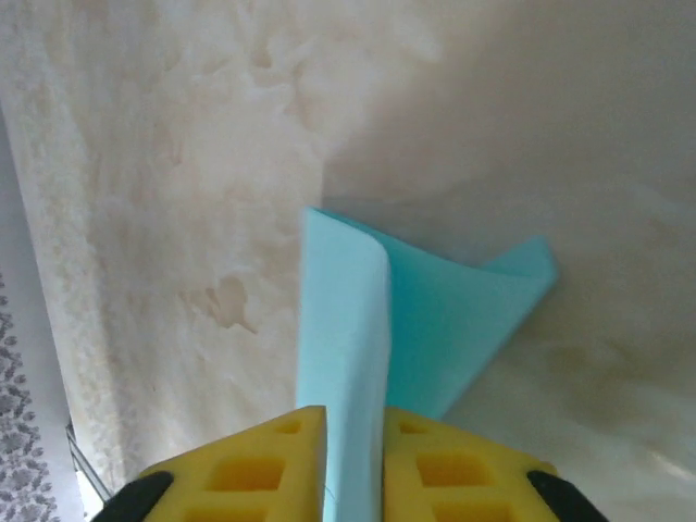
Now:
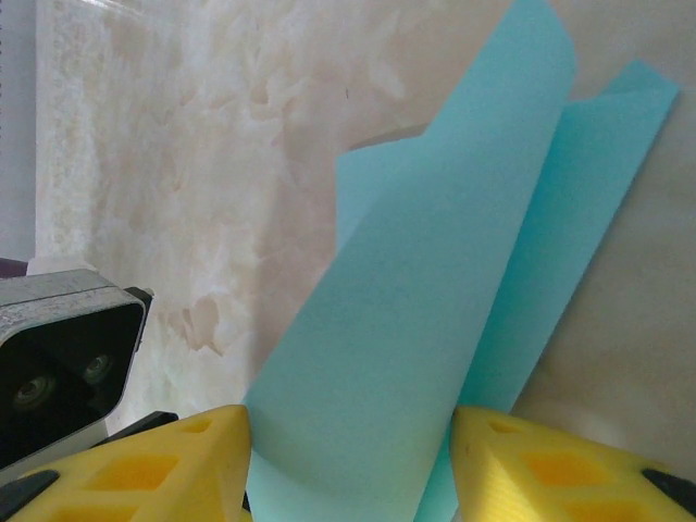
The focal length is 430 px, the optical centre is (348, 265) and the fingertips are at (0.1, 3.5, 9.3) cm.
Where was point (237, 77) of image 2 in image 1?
[230, 36]
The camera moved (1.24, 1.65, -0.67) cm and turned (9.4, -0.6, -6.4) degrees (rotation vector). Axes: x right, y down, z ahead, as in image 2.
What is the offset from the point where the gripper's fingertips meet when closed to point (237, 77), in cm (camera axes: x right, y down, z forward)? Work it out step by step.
Same point in image 1: (230, 36)
Lens distortion: small
Without the rotation = (230, 36) rotated by (-9.4, 0.6, 6.4) degrees = (264, 110)
Disparity in y = 110 − 77 = 33 px
Pixels from centre = 110 − 265 = -155 px
Depth = (focal length × move down − pixels from centre × move ahead) ÷ disparity = (430 × 1.65 − (-155) × (-0.67)) ÷ 33 = (709.5 − 103.85) ÷ 33 = 605.65 ÷ 33 = 18.4 cm
Right of the camera = (x − centre x) × depth ÷ focal length = (237 − 348) × 18.4 ÷ 430 = -4.7 cm
Down from the camera = (y − centre y) × depth ÷ focal length = (77 − 265) × 18.4 ÷ 430 = -8.0 cm
From the fingertips = (right, down, depth) − fingertips = (-4.7, -8.0, 18.4) − (0.1, 3.5, 9.3) = (-4.8, -11.5, 9.1) cm
Between the fingers? no
